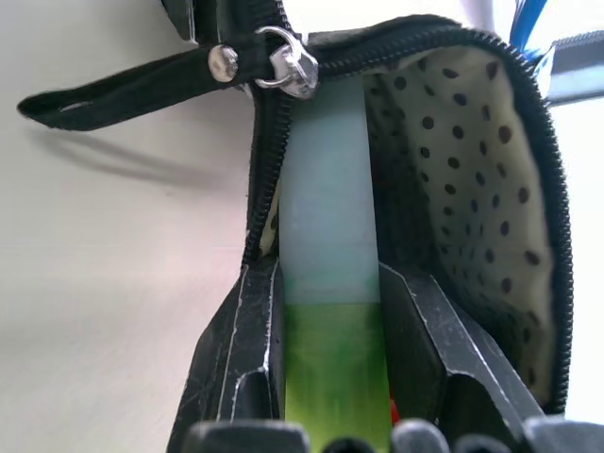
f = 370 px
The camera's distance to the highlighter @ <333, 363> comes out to 8.1 centimeters.
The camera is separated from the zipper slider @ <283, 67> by 7.1 centimeters.
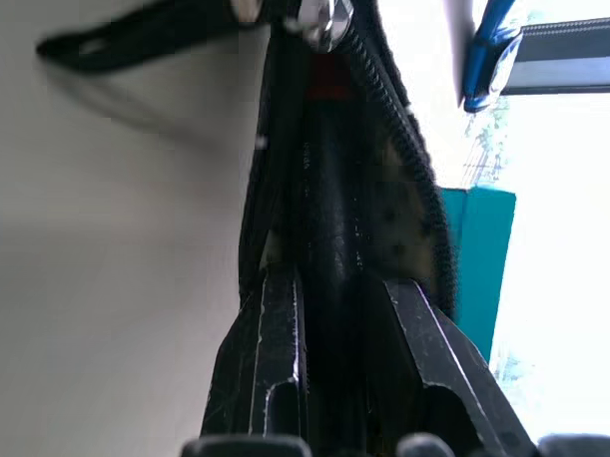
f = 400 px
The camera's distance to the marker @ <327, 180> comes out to 9.0 centimeters.
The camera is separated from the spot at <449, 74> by 38.7 centimeters.
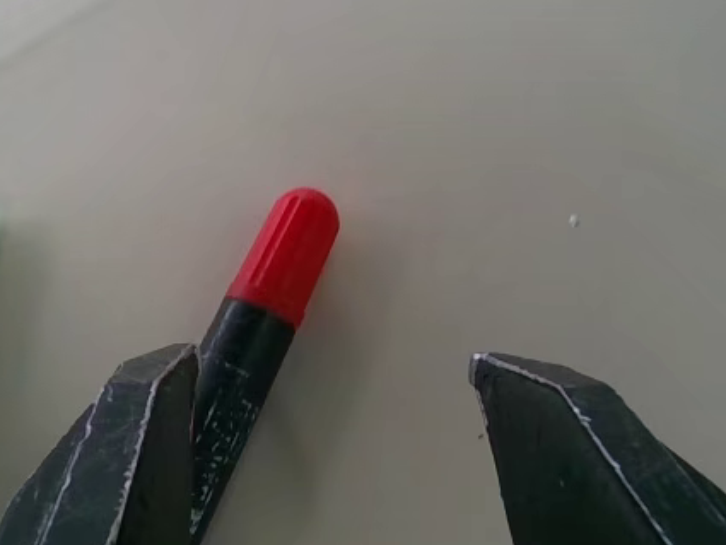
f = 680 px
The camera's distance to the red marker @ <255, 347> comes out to 13.0 centimeters.
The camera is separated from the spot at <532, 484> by 8.4 centimeters.
